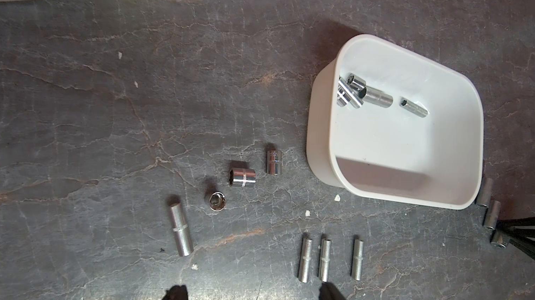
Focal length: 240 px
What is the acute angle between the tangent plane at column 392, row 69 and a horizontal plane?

85°.

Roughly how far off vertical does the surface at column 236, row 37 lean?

90°.

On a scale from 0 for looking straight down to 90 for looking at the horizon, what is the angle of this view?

24°.

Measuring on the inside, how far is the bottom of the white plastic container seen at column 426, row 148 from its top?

6 cm.

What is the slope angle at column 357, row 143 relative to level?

0°.

